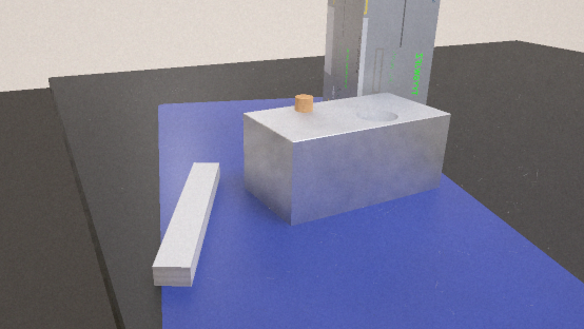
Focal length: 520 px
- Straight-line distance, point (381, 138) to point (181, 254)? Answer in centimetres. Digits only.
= 18.2
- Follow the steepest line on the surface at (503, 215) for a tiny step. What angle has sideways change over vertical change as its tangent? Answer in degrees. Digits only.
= 87
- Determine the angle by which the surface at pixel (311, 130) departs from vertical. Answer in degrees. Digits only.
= 90
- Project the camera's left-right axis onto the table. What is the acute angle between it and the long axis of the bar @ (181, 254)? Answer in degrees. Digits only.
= 89
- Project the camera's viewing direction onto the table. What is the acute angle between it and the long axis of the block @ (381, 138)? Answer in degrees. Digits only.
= 59
